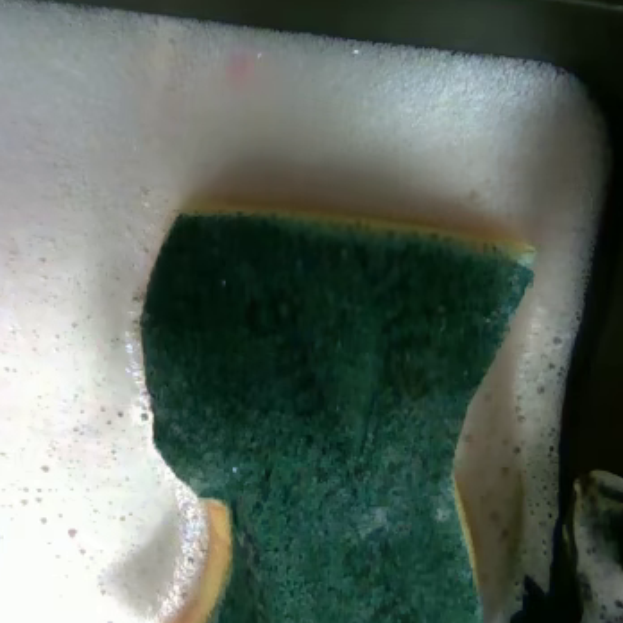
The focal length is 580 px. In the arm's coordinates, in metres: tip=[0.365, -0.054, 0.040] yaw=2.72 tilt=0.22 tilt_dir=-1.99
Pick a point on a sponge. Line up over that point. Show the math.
Sponge: at (328, 392)
Going straight down, the gripper lands at: (281, 440)
Gap right in the picture ≈ 0.008 m
Gap up in the picture ≈ 0.010 m
Picture right, in the arm's axes = (cos(yaw), sin(yaw)) = (cos(2.72), sin(2.72)) = (-0.912, 0.409)
Picture up, in the arm's axes = (-sin(yaw), cos(yaw)) = (-0.409, -0.912)
Move = gap right * picture right + gap up * picture up = 0.008 * (-0.912, 0.409) + 0.010 * (-0.409, -0.912) = (-0.011, -0.006) m
Target = tip + move = (0.365, -0.054) + (-0.011, -0.006) = (0.354, -0.060) m
Length of the move = sqrt((-0.011)^2 + (-0.006)^2) = 0.013 m
Lined up before the move (within 0.02 m)? 0.013 < 0.02, so yes
